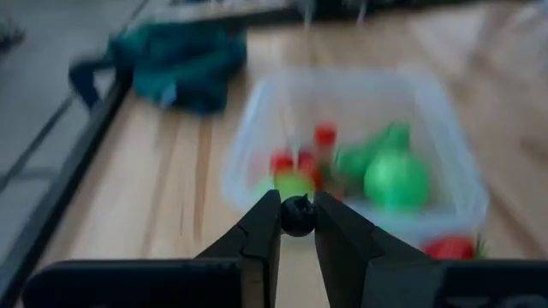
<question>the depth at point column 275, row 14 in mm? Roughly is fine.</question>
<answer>Approx. 577 mm</answer>
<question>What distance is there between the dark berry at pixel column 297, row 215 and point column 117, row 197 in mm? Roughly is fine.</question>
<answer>Approx. 253 mm</answer>
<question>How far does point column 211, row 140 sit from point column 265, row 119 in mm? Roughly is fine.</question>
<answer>Approx. 72 mm</answer>
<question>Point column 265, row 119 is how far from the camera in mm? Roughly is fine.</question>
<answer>Approx. 350 mm</answer>
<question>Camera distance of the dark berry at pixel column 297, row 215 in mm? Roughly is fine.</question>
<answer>Approx. 94 mm</answer>
